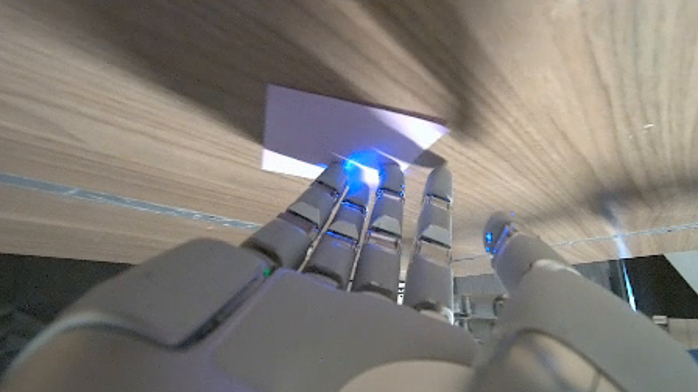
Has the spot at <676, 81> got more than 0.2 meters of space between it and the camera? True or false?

false

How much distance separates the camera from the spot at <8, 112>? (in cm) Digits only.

13.6

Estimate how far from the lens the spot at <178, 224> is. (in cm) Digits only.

24.2

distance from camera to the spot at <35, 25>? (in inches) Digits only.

4.0

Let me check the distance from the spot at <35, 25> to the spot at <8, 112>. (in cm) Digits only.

5.1

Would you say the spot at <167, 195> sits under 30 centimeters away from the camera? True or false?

true

